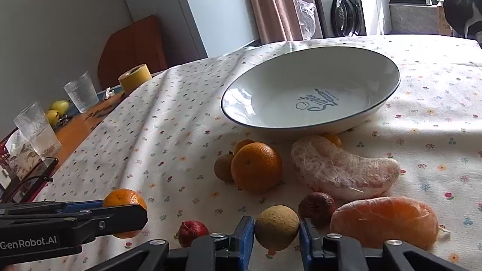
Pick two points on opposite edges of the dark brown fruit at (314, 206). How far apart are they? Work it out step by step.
True span ≈ 2.4 cm
Endpoints: (302, 199), (331, 216)
Span in the image = √((331 − 302)² + (216 − 199)²) = 34 px
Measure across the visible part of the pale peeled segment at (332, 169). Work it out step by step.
True span ≈ 8.4 cm
Endpoints: (290, 156), (390, 188)
Span in the image = √((390 − 290)² + (188 − 156)²) = 105 px
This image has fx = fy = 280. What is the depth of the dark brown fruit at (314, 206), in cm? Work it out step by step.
Depth = focal length × true span ÷ span in the image = 280 × 2.4 ÷ 34 = 19.8 cm
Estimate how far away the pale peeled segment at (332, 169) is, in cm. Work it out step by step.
Depth = focal length × true span ÷ span in the image = 280 × 8.4 ÷ 105 = 22.4 cm
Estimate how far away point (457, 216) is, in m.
0.171
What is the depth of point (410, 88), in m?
0.315
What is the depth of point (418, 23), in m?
2.272
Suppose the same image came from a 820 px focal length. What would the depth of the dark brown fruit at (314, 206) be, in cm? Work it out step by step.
Depth = focal length × true span ÷ span in the image = 820 × 2.4 ÷ 34 = 57.9 cm
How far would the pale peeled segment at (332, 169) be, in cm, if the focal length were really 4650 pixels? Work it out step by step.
Depth = focal length × true span ÷ span in the image = 4650 × 8.4 ÷ 105 = 372.0 cm
